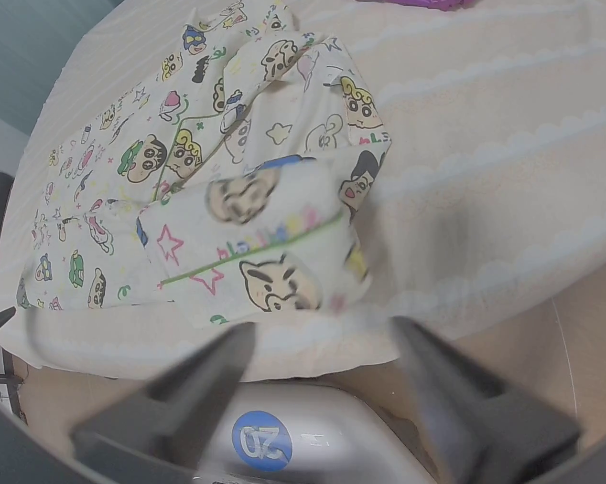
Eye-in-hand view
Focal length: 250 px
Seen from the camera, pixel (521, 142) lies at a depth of 13.0 cm.
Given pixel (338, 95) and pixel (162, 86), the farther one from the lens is pixel (162, 86).
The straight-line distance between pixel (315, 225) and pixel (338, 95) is 10.5 cm.
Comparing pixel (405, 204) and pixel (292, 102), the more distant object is pixel (292, 102).
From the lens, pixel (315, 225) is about 13.3 cm away.
